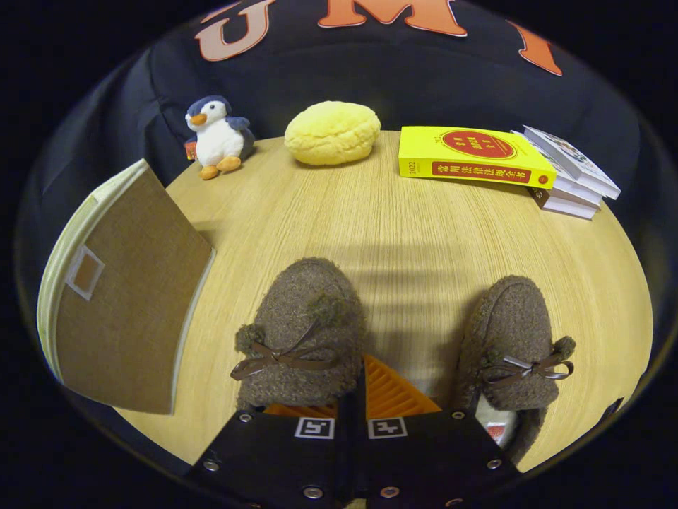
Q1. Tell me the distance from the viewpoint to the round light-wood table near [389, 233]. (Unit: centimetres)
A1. 27.3 cm from the camera.

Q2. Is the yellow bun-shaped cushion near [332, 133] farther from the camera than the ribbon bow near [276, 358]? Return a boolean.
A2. True

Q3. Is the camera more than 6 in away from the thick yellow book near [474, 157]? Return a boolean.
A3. True

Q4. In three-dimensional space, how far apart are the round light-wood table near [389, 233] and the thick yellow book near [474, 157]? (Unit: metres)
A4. Looks like 0.202 m.

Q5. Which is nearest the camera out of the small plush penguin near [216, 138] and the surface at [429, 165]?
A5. The surface at [429, 165] is closest.

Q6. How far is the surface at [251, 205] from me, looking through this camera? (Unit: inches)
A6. About 13.9 in from the camera.

